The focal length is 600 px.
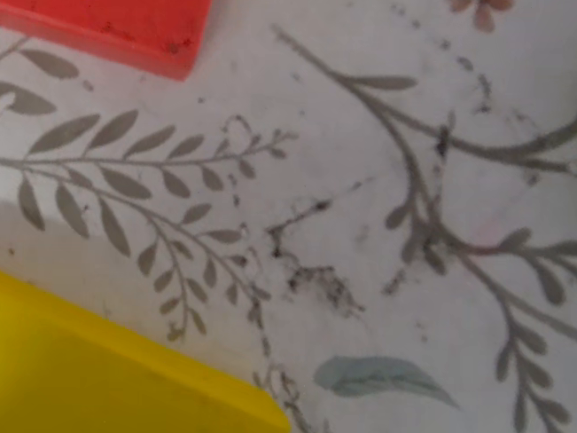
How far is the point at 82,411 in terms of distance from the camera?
8.7 centimetres

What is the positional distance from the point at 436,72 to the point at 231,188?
0.131 ft

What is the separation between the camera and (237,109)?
10.6 centimetres

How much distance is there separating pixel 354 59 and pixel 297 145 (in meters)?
0.017

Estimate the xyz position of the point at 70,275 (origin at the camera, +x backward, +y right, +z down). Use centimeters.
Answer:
(-9.9, -3.8, 1.0)

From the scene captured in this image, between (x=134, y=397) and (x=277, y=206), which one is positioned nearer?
(x=134, y=397)

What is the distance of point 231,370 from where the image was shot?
0.108m

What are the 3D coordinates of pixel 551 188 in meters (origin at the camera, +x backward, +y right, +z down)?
(-0.122, 0.043, -0.005)

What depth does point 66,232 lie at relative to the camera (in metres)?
0.098

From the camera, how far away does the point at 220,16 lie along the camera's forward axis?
0.104 meters

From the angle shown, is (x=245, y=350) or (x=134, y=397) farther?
(x=245, y=350)

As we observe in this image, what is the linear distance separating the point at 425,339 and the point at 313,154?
3.6 centimetres

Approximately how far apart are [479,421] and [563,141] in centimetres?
4.8

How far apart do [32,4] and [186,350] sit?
6.0 centimetres

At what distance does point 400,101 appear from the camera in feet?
0.374

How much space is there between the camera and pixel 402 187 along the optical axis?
11.5 centimetres

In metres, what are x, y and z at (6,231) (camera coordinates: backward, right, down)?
(-0.095, -0.048, 0.003)

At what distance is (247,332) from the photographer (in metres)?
0.109

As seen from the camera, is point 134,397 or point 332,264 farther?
point 332,264

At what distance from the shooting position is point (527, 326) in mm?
123
